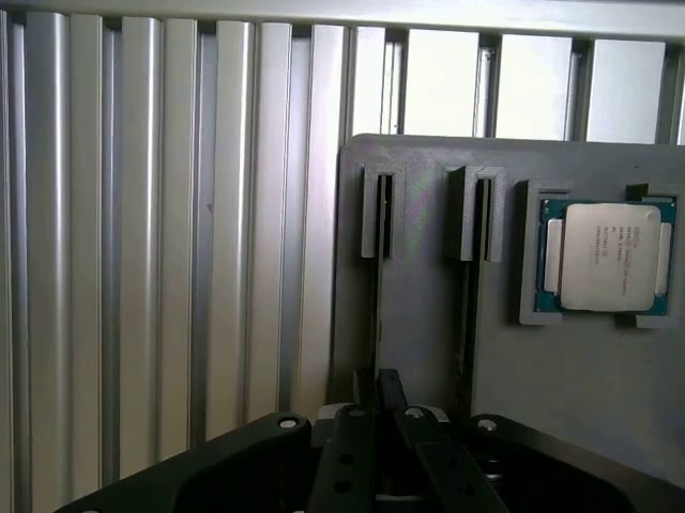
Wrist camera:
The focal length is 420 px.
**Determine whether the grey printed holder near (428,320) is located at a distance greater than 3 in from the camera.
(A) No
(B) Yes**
B

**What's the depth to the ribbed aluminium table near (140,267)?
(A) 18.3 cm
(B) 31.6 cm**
A

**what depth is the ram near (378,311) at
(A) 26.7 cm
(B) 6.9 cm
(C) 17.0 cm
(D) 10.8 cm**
C

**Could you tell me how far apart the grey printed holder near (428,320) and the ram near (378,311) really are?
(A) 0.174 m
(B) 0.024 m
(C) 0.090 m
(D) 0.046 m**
B

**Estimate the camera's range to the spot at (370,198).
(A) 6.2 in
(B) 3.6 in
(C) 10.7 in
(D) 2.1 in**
A

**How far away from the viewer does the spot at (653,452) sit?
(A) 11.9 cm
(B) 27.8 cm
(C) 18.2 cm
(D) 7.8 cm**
C

